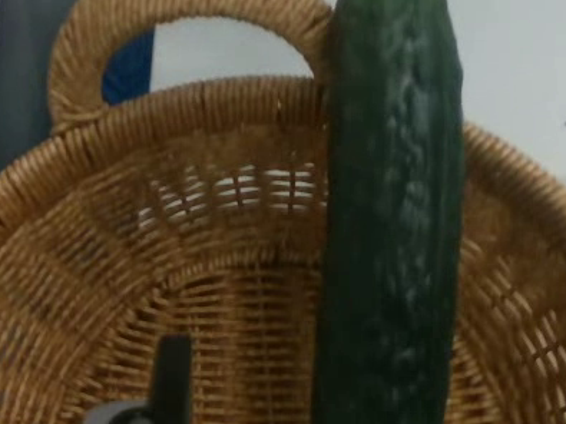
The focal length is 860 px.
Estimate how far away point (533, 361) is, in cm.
30.2
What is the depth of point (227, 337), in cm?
34.6
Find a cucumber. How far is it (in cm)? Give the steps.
Pixel: (386, 317)
Edge pixels: (328, 213), (461, 220)
Size in pixels = √((461 − 328)² + (220 − 213)²) = 133 px
True size ≈ 3.7 cm
Distance = focal length × true size / size in pixels = 860 × 3.7 / 133 = 23.9 cm
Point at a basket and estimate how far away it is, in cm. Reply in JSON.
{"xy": [166, 214], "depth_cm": 34.7}
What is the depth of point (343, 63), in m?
0.26
